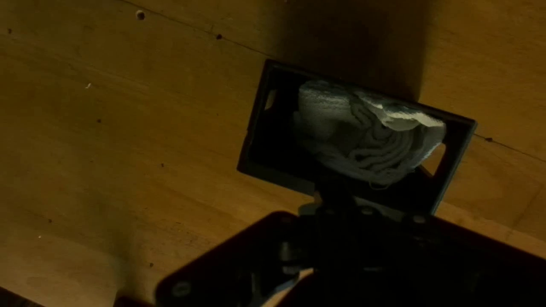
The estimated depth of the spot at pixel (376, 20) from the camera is 29.9 centimeters.
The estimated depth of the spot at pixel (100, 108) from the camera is 37.7 centimeters.
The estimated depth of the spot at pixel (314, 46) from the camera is 31.6 centimeters.
